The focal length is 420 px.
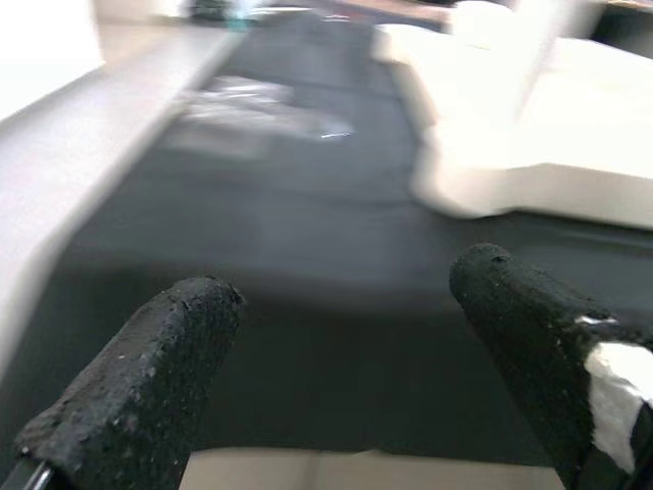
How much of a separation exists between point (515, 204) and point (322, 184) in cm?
11.7

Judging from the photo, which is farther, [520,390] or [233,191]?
[233,191]

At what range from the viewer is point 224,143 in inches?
10.41

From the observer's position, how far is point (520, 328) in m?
0.074

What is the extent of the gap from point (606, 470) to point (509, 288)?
0.106 feet

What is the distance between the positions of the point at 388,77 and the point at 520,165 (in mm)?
256

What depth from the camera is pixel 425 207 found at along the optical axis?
0.800 ft

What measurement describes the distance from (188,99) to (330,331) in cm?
21.9

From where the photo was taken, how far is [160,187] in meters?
0.216

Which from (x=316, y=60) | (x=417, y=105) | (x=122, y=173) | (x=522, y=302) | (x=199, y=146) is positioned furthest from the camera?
(x=316, y=60)

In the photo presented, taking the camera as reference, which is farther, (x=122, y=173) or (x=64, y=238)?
(x=122, y=173)

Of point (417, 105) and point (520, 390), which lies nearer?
point (520, 390)

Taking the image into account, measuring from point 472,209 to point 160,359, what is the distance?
0.212 metres

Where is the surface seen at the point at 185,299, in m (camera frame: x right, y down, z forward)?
(-0.028, 0.010, 0.081)

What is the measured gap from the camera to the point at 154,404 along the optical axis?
2.45 inches

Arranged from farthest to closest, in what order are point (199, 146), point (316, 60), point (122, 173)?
point (316, 60), point (199, 146), point (122, 173)

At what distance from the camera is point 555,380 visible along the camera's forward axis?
66mm

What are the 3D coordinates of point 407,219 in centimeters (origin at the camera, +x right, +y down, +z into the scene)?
(4.5, -1.7, 23.2)

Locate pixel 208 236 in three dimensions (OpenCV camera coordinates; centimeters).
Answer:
(-5.6, -0.6, 19.3)

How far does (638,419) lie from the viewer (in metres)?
0.053

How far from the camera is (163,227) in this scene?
19.3 centimetres

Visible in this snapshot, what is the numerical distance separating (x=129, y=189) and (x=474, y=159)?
187 millimetres

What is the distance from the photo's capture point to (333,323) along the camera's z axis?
183 millimetres
